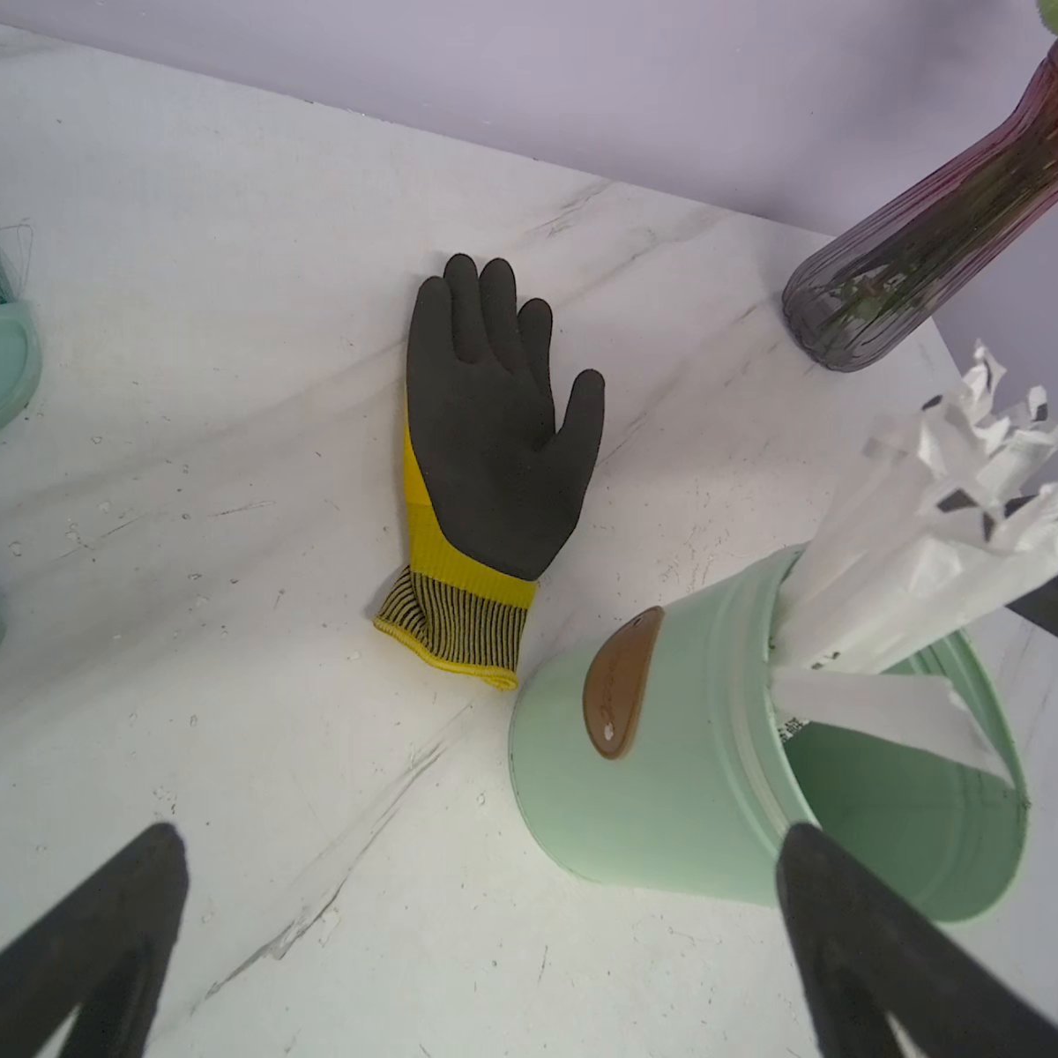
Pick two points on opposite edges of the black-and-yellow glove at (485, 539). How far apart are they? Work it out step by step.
Actual size ≈ 22.0 cm
Edge pixels: (469, 674), (516, 294)
Apparent size = √((516 - 469)² + (674 - 294)²) = 383 px
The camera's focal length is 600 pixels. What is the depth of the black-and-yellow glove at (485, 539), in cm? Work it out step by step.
Depth = focal length × actual size / apparent size = 600 × 22.0 / 383 = 34.5 cm
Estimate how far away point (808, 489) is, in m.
0.454
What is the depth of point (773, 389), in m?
0.484
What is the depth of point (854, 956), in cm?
7.8
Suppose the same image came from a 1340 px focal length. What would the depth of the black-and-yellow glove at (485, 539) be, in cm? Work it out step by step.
Depth = focal length × actual size / apparent size = 1340 × 22.0 / 383 = 77.0 cm
